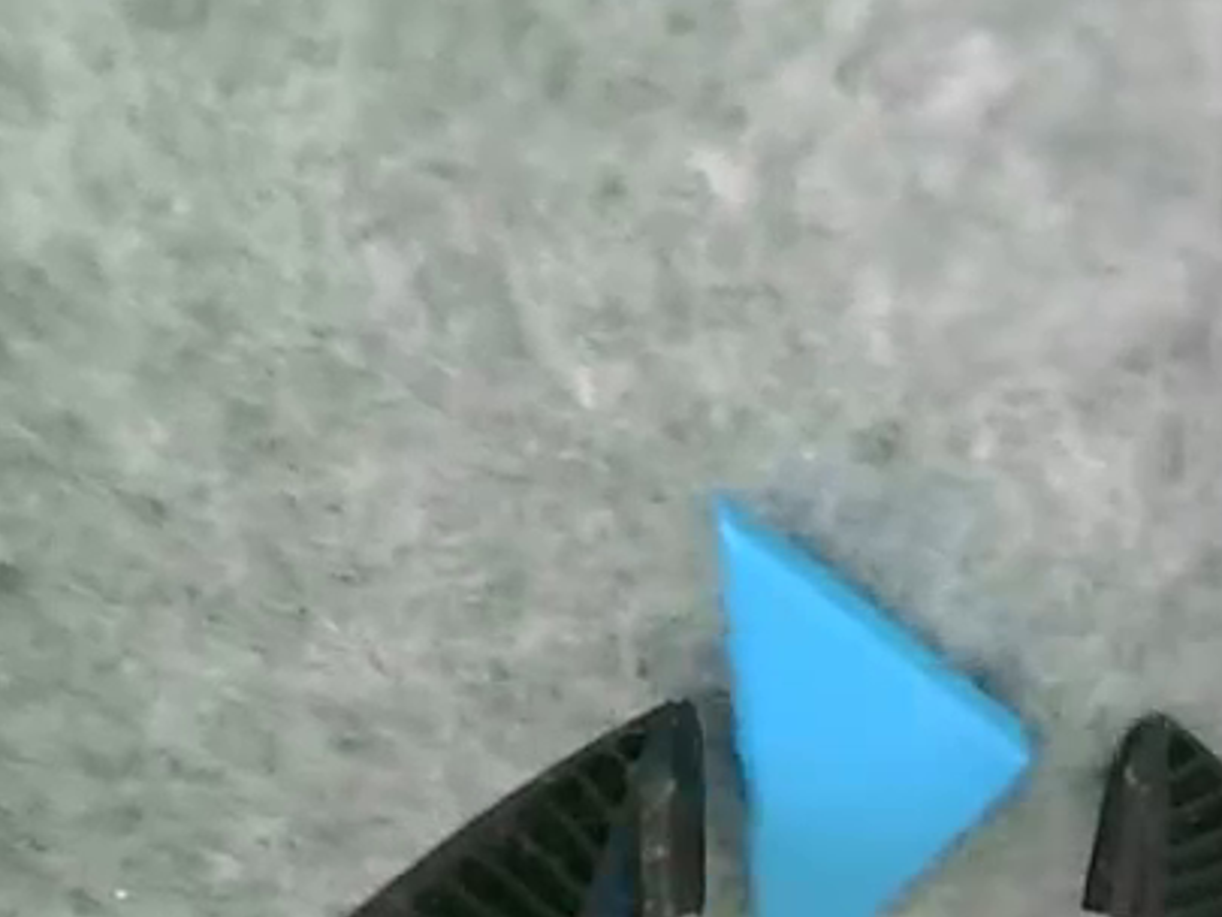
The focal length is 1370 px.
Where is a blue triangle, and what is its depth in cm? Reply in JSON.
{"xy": [852, 734], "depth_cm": 11.5}
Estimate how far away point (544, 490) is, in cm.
11.4
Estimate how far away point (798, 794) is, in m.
0.116
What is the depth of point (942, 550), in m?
0.119
